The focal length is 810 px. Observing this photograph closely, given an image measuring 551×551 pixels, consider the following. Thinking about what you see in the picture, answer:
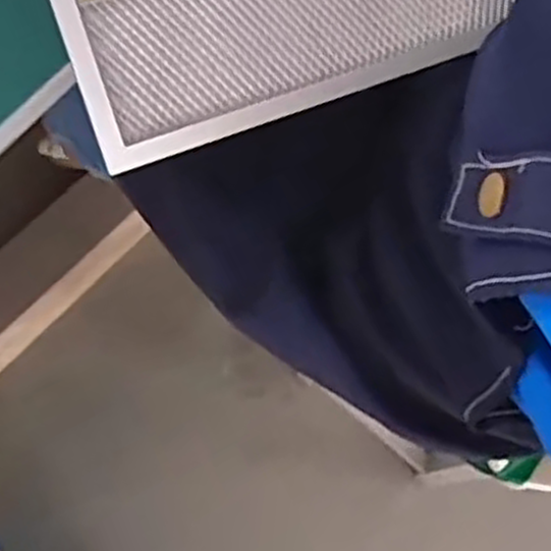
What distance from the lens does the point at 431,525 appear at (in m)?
1.093

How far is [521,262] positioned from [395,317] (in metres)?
0.247

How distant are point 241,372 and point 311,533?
0.224 meters

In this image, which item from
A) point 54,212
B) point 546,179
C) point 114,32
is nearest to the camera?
point 546,179

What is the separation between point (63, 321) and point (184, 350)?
6.96 inches

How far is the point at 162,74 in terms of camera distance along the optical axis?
409mm

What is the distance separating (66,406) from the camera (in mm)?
1181

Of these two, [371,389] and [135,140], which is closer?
[135,140]

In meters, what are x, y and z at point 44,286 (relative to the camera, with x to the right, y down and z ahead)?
(-0.310, 0.010, 1.122)

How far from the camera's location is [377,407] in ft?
1.745

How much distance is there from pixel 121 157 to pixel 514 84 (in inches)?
7.99

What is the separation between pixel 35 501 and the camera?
3.805 feet

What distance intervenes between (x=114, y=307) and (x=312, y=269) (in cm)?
72.0

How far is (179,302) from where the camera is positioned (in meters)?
1.193

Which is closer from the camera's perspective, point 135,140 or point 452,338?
point 135,140

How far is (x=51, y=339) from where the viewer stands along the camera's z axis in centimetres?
118.8

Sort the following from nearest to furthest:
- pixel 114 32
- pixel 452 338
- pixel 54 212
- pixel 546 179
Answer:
pixel 546 179 → pixel 114 32 → pixel 452 338 → pixel 54 212

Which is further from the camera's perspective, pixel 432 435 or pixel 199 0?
pixel 432 435

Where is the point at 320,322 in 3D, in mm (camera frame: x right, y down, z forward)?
(29, 28, 534)

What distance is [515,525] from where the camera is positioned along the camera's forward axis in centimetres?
106.5

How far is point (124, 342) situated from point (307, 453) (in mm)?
297

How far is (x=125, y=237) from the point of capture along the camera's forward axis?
116.4cm

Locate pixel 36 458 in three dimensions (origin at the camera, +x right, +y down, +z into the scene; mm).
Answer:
(-321, 238, 1170)
